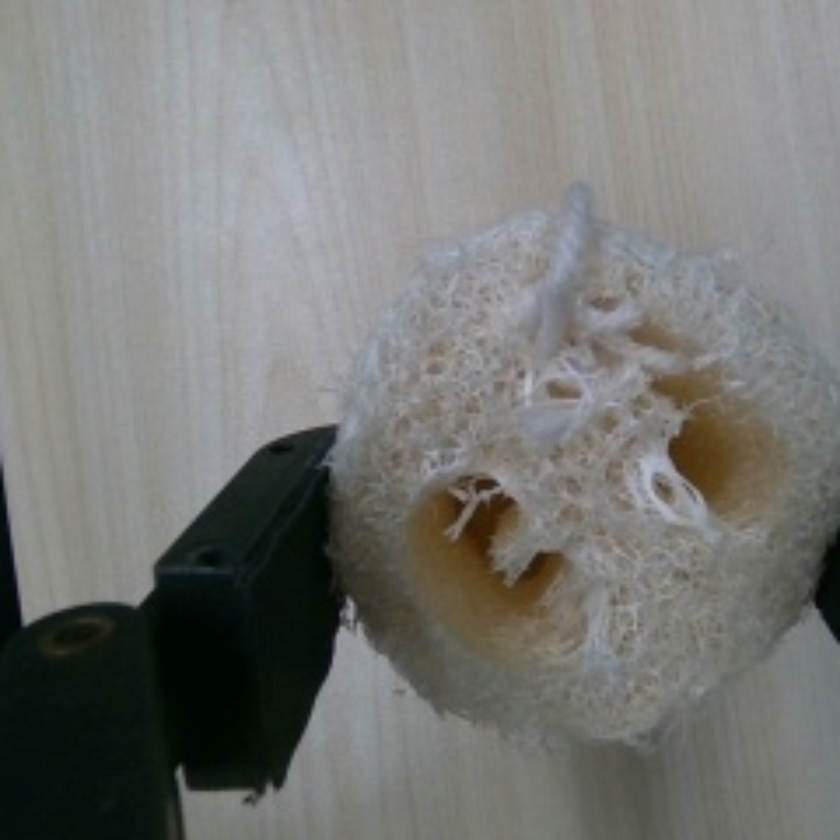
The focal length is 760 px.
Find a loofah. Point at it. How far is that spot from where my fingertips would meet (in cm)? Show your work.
Where the fingertips would meet: pixel (566, 464), depth ~ 11.2 cm
Loofah: pixel (596, 449), depth ~ 7.0 cm
Ahead = object depth - fingertip depth = 7.0 - 11.2 = -4.2 cm
Right of the fingertips ~ -0.1 cm
Down from the fingertips ~ -0.4 cm
Distance = sqrt(ahead**2 + right**2 + down**2) = sqrt((-4.2)**2 + (-0.1)**2 + (-0.4)**2) = 4.2 cm
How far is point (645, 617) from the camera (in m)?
0.073
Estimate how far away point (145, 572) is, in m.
0.171
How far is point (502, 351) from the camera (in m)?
0.068
